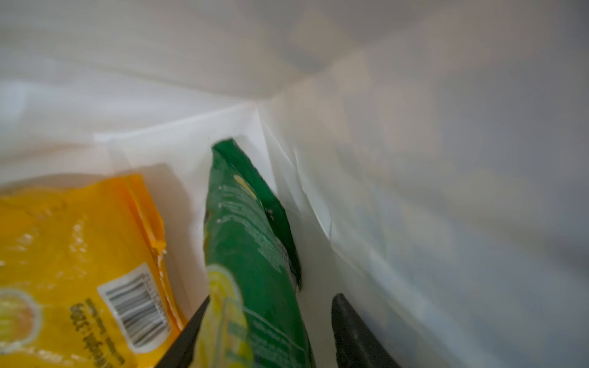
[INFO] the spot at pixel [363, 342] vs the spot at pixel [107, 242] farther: The spot at pixel [107, 242].
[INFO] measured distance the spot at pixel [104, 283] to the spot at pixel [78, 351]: 1.0 inches.
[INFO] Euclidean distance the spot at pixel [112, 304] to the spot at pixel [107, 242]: 1.0 inches.
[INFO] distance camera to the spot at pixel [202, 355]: 2.1 inches.
